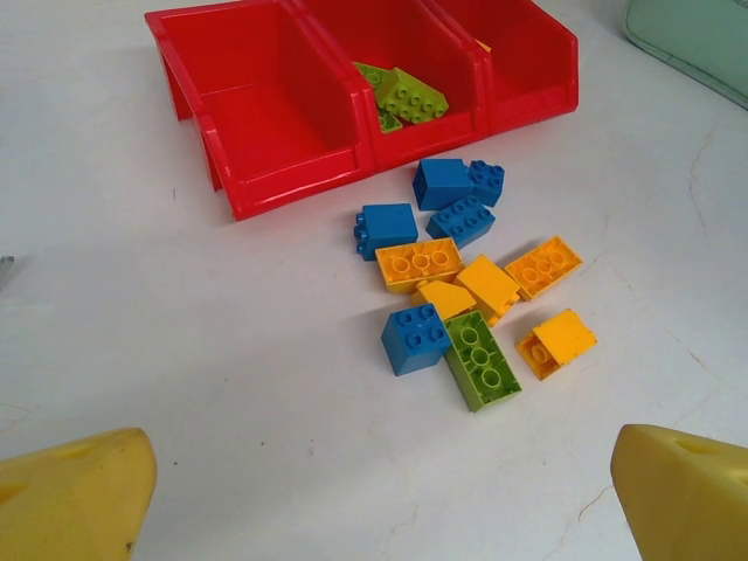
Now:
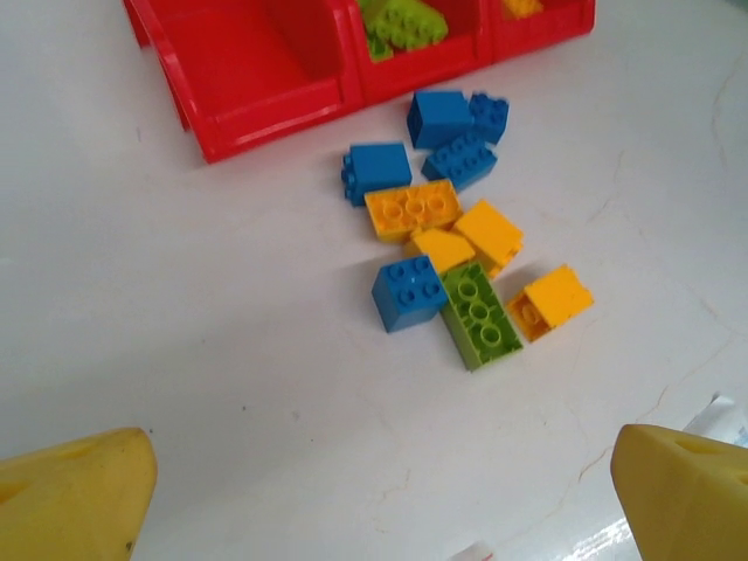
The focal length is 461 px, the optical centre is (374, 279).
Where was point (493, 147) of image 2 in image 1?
[491, 208]
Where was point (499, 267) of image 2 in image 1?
[498, 315]
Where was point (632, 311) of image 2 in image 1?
[623, 358]
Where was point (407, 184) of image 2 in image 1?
[413, 240]
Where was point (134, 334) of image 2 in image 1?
[164, 373]
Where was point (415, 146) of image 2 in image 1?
[420, 207]
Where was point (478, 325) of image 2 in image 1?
[479, 369]
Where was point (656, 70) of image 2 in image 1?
[636, 142]
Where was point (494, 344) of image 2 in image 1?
[495, 386]
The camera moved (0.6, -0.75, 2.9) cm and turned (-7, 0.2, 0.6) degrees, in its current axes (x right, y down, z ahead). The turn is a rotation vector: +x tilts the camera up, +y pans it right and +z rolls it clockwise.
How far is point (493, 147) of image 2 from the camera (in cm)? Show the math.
Same point in image 1: (491, 208)
Lens distortion: small
Corrected for the turn = (491, 208) rotated by (7, -0.2, -0.6) degrees = (491, 148)
Parallax in x = 491 - 493 = -2 px, too small to triangulate
Estimated depth ≈ 37.1 cm
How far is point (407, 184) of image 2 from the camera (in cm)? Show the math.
Same point in image 1: (413, 240)
Lens distortion: small
Corrected for the turn = (413, 240) rotated by (7, -0.2, -0.6) degrees = (411, 182)
Parallax in x = 411 - 407 = 4 px, too small to triangulate
Estimated depth ≈ 31.7 cm
